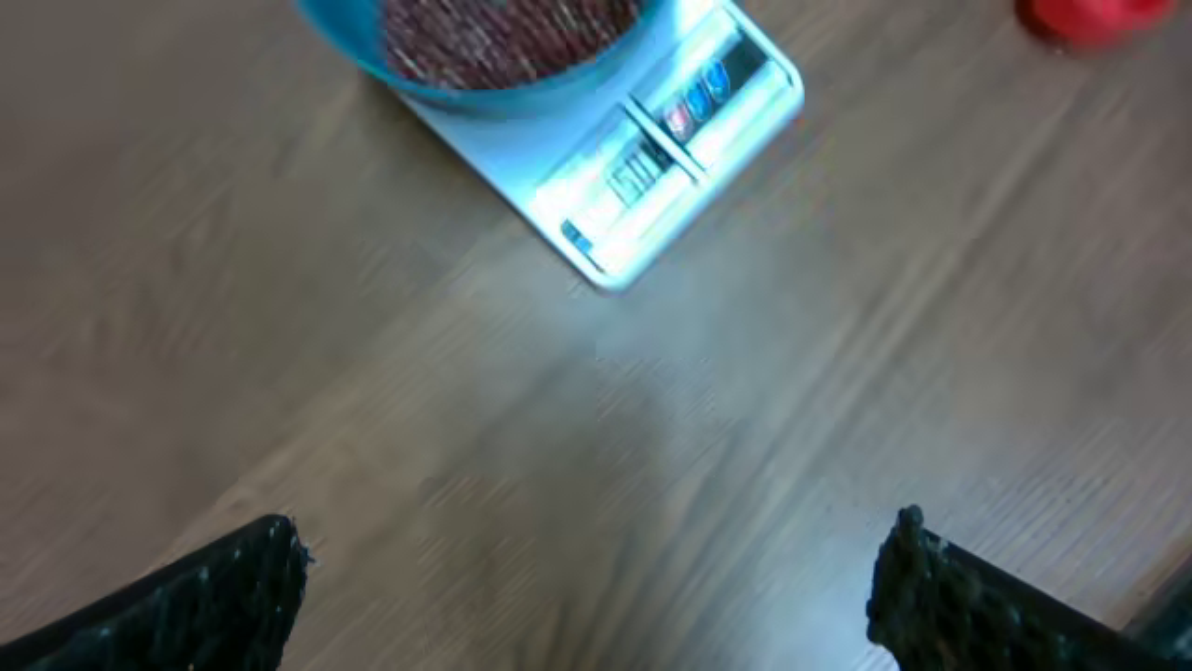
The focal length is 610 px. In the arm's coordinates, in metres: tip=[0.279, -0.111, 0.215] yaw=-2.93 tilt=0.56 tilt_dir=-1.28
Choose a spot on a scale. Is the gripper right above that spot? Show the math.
Scale: at (609, 168)
Spot straight below the gripper: (617, 445)
Error right in the image ≈ -0.004 m
Error up in the image ≈ 0.141 m
Image right, in the arm's axes = (cos(yaw), sin(yaw)) = (cos(-2.93), sin(-2.93)) = (-0.978, -0.210)
Image up, in the arm's axes = (-sin(yaw), cos(yaw)) = (0.210, -0.978)
Move = error right · image right + error up · image up = -0.004 · (-0.978, -0.210) + 0.141 · (0.210, -0.978) = (0.034, -0.137) m
Target = tip + move = (0.279, -0.111) + (0.034, -0.137) = (0.313, -0.248) m
Distance to move = √(0.034² + (-0.137)²) = 0.141 m
Lined up (within 0.02 m)? 0.141 ≥ 0.02, so no
